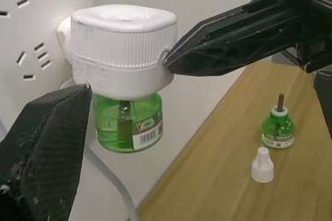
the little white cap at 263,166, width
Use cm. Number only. 2.5
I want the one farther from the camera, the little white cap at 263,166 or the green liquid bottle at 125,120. little white cap
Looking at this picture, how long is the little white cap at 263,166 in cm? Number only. 4.4
